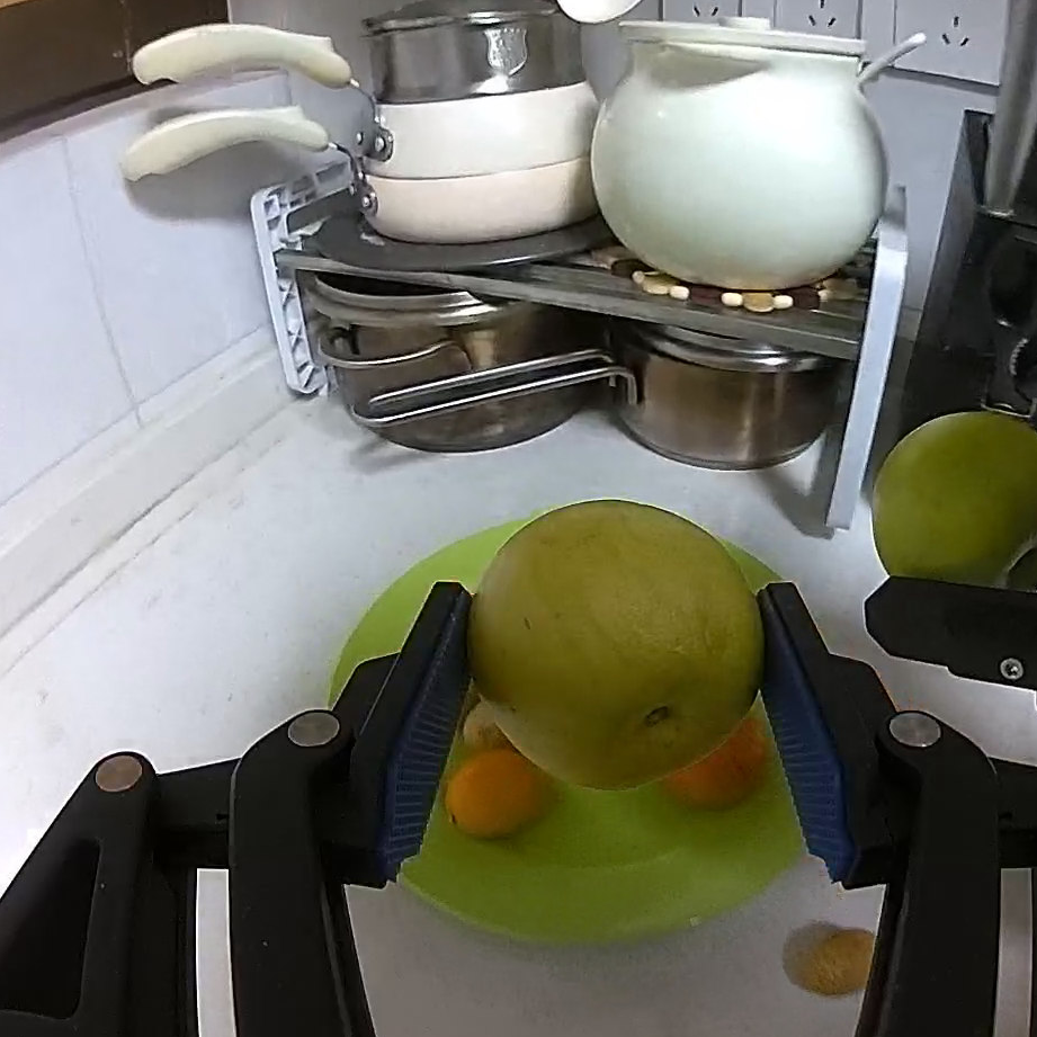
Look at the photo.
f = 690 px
[request] Pulled directly away from the camera, would the small orange fruit seen at (498, 792) lead the way ahead of the large yellow-green fruit seen at (617, 640)?
[reply] yes
[request] A list sorted from nearest to farthest from the camera puts the small orange fruit seen at (498, 792) before the large yellow-green fruit seen at (617, 640). Is that order wrong or correct?
[reply] wrong
